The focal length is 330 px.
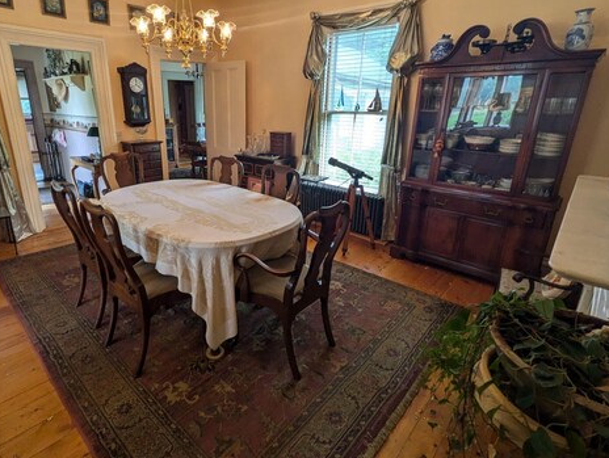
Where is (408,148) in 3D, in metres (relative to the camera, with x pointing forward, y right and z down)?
(3.23, 0.94, -0.77)

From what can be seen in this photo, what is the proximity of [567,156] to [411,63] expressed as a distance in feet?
4.72

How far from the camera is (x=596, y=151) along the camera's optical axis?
108 inches

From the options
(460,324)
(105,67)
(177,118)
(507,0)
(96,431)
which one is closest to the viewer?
(460,324)

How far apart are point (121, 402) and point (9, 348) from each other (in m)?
0.94

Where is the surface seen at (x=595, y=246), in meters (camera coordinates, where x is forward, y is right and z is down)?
(1.30, 0.98, 0.05)

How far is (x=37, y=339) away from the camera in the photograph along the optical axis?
194cm

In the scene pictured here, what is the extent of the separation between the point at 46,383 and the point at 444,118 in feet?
11.1

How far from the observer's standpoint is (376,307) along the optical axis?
2603mm

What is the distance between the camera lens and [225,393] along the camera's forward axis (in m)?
1.75

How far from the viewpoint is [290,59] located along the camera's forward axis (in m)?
3.91

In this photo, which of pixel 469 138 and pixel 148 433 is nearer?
pixel 148 433

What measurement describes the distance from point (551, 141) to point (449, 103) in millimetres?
754

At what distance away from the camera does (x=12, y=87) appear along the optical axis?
2.88 m

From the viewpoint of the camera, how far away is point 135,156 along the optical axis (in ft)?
10.9

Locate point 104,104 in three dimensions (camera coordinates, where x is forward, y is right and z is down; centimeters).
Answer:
(366, -250, -155)

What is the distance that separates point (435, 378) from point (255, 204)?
58.2 inches

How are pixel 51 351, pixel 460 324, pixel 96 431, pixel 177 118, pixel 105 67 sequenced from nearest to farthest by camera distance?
pixel 460 324, pixel 96 431, pixel 51 351, pixel 105 67, pixel 177 118

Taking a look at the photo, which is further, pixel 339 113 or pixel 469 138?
pixel 339 113

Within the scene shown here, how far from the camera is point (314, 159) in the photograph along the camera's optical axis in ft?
13.1

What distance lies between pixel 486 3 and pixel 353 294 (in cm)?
261

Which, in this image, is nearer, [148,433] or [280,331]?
[148,433]

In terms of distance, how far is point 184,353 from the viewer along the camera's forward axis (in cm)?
196
